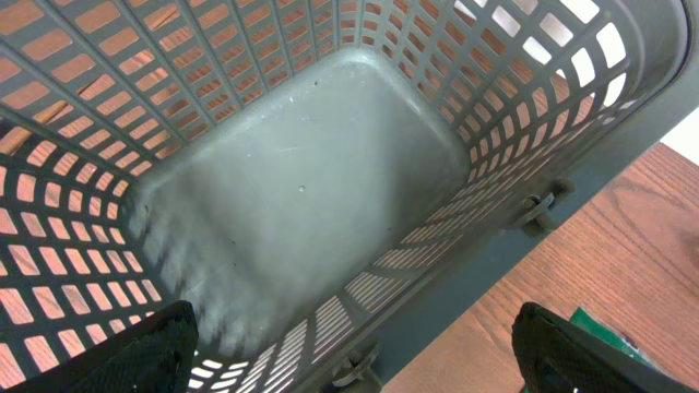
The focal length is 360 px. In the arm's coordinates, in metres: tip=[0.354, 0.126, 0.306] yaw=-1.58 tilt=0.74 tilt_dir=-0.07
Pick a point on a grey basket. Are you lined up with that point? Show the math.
Grey basket: pixel (289, 219)
Where the gripper would land if lowered straight down: (334, 306)
Gap right in the image ~ -0.052 m
Gap up in the image ~ 0.092 m
Image right, in the arm's axes = (cos(yaw), sin(yaw)) = (cos(-1.58), sin(-1.58)) = (-0.009, -1.000)
Image up, in the arm's axes = (-sin(yaw), cos(yaw)) = (1.000, -0.009)
Move = gap right * image right + gap up * image up = -0.052 * (-0.009, -1.000) + 0.092 * (1.000, -0.009) = (0.092, 0.051) m
New position = tip + move = (0.354, 0.126) + (0.092, 0.051) = (0.446, 0.177) m
Length of the move = sqrt(0.092**2 + 0.051**2) = 0.105 m
Lined up (within 0.02 m)? 0.105 >= 0.02, so no
